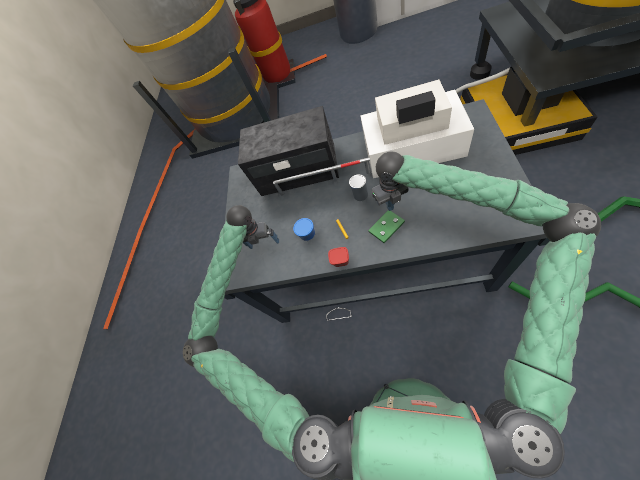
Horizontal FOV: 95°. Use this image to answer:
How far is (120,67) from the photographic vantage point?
369.1cm

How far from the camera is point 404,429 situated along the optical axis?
48.9 cm

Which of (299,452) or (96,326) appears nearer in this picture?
(299,452)

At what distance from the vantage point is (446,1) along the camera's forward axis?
3.492 meters

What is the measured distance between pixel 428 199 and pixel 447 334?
38.94 inches

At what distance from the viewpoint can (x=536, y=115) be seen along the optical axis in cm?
211.7

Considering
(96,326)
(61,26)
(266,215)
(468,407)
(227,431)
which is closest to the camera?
(468,407)

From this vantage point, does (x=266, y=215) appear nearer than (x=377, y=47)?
Yes

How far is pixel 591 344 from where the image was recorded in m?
1.681

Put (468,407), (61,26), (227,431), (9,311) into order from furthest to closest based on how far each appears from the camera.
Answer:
(61,26) → (9,311) → (227,431) → (468,407)

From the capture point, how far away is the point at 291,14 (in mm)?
3993

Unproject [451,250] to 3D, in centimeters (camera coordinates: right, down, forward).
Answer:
(57.8, 4.6, 127.9)

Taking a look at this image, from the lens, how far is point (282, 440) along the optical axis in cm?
76.0

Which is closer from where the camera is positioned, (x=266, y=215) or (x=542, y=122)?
(x=266, y=215)

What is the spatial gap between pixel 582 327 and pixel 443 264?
838 millimetres

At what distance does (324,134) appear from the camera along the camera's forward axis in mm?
1412

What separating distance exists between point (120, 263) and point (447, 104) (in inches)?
125.60

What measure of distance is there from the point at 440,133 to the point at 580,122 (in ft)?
5.141

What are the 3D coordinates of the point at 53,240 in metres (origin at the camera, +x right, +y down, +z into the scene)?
(-2.316, 0.004, 2.528)

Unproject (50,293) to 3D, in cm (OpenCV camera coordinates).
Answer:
(-224.7, 44.6, 242.6)

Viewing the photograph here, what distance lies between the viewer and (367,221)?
4.769ft

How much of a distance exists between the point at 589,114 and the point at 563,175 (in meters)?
0.451

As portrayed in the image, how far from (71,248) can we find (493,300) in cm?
351.3
